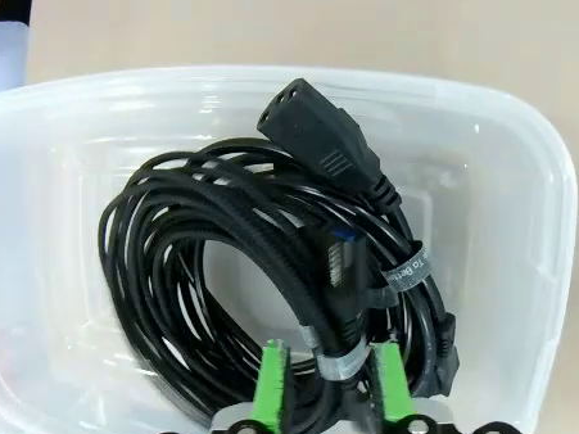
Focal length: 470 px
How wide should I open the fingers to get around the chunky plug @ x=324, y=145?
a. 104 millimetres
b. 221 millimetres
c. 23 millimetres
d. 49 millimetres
c.
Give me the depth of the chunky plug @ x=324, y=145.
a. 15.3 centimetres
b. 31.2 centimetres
a.
